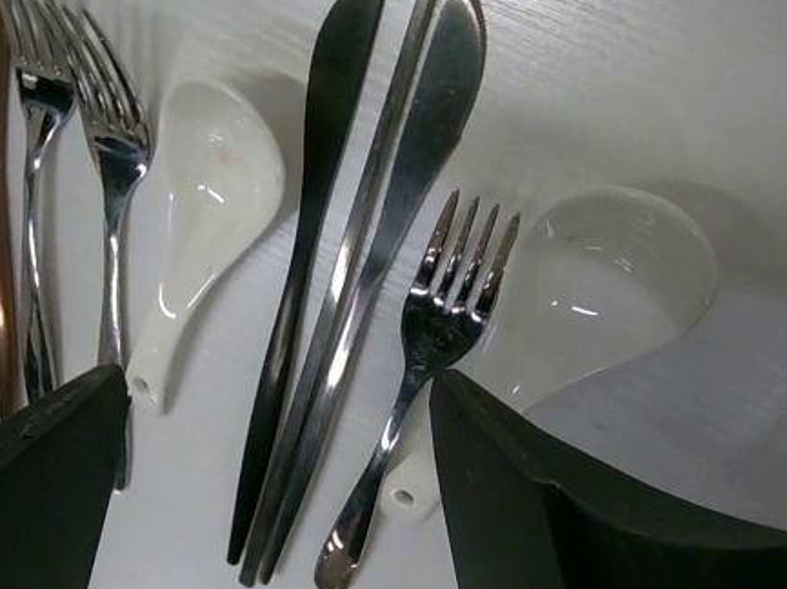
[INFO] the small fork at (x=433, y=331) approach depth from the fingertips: 4.0 cm.
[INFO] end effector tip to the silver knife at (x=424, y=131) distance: 7.8 cm.
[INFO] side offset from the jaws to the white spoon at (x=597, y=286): Right by 8.0 cm.
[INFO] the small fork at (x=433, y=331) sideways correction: Right by 4.3 cm.
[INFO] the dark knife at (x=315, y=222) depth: 20.7 cm.
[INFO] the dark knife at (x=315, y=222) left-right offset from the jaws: Right by 0.9 cm.
